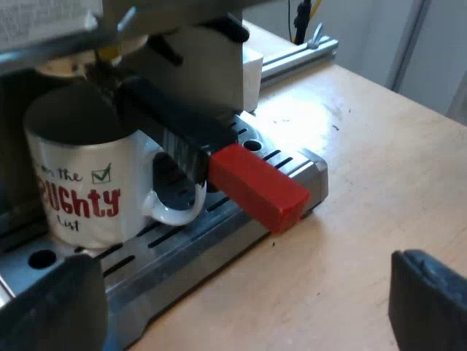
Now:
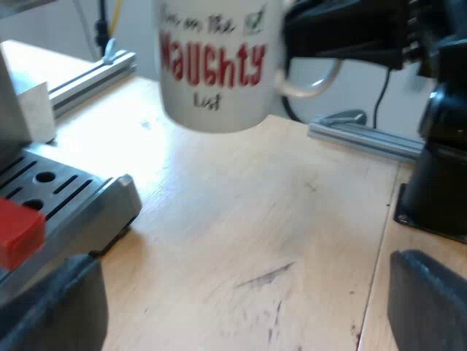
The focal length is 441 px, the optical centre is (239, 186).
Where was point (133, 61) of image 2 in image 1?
[335, 49]
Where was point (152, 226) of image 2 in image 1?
[332, 214]
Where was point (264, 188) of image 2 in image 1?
[455, 206]
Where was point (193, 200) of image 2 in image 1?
[376, 200]
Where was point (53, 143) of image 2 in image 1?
[254, 114]
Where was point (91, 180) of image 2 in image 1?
[291, 158]
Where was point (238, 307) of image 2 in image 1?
hidden
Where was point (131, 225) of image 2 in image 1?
[315, 209]
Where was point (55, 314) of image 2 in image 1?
on the gripper
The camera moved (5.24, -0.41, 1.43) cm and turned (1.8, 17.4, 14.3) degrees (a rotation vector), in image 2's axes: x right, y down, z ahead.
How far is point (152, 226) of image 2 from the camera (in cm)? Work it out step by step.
Same point in image 1: (332, 214)
Lens distortion: small
Corrected for the turn = (332, 214) rotated by (-1.8, -17.4, -14.3) degrees = (204, 220)
Disparity in x = 204 - 152 = 52 px
Pixels from centre = 204 - 239 = -35 px
Depth = (focal length · move right - pixels from centre · move ahead) / disparity = (441 · 5.24 - (-35) · 1.43) / 52 = (2310.84 - (-50.05)) / 52 = 2360.89 / 52 = 45.4 cm
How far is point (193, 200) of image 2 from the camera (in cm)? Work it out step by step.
Same point in image 1: (376, 200)
Lens distortion: small
Corrected for the turn = (376, 200) rotated by (-1.8, -17.4, -14.3) degrees = (240, 196)
Disparity in x = 240 - 193 = 47 px
Pixels from centre = 240 - 239 = 1 px
Depth = (focal length · move right - pixels from centre · move ahead) / disparity = (441 · 5.24 - 1 · 1.43) / 47 = (2310.84 - 1.43) / 47 = 2309.41 / 47 = 49.1 cm
